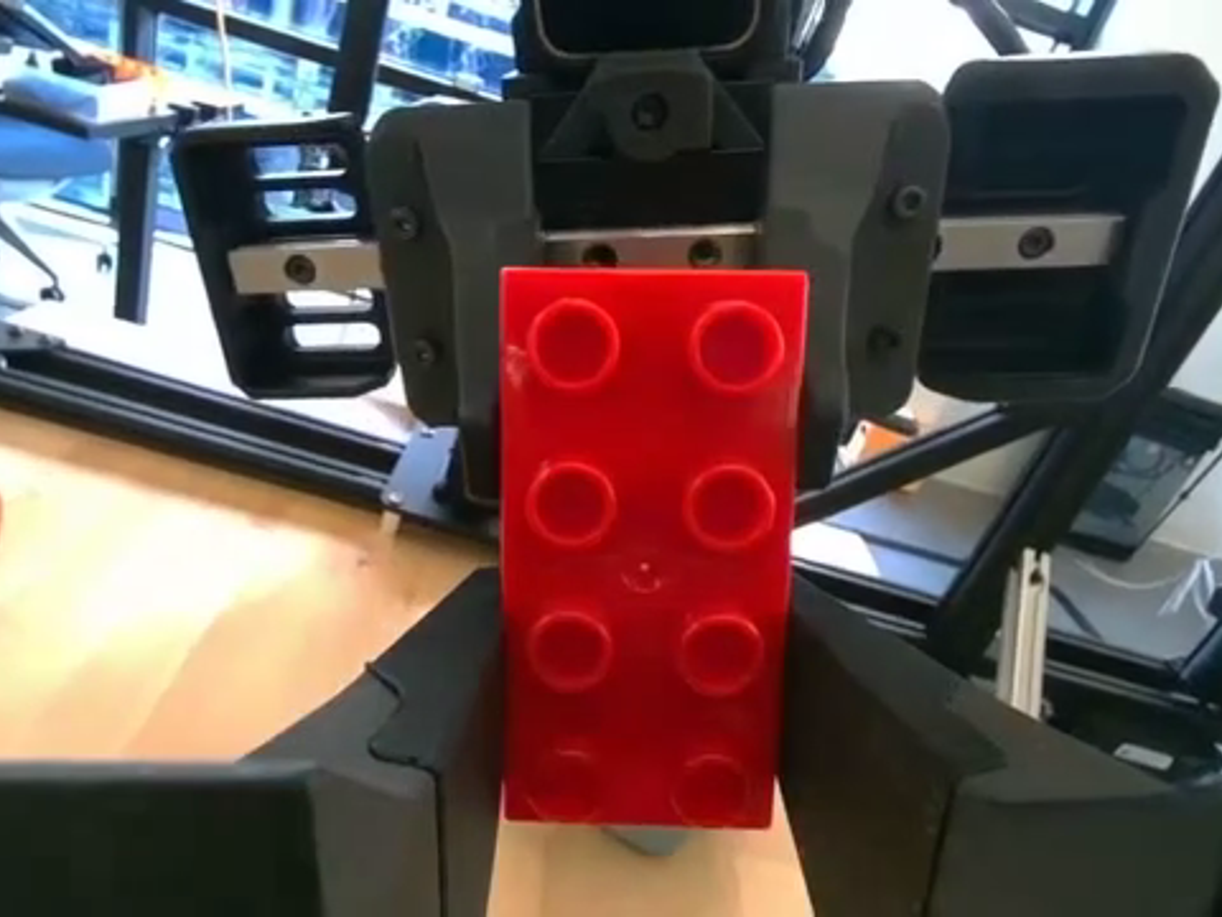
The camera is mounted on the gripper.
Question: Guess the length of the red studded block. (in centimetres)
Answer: 6.1

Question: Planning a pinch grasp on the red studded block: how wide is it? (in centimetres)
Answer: 3.1

